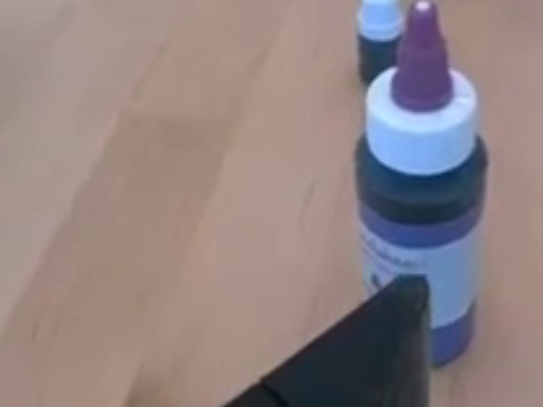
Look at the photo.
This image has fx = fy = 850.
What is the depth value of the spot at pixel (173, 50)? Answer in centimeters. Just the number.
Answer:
38.0
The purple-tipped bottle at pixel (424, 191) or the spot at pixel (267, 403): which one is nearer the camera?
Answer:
spot at pixel (267, 403)
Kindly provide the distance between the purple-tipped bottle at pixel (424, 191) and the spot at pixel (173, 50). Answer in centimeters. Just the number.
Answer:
20.1
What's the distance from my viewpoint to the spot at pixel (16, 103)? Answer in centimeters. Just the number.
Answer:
36.6
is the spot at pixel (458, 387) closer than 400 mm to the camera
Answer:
Yes.
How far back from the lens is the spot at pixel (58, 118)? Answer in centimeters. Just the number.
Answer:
35.7
